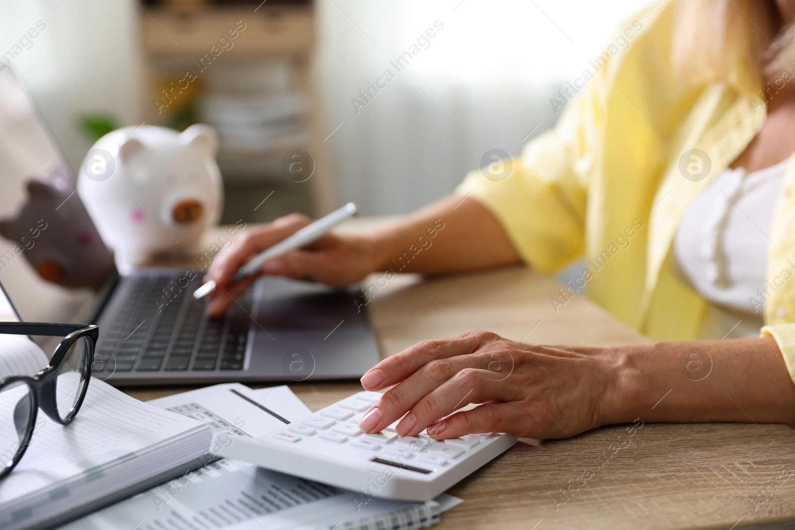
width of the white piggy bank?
5.6 inches

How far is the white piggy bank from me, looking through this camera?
41.1 inches

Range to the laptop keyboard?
33.1 inches

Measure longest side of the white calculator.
6.9 inches

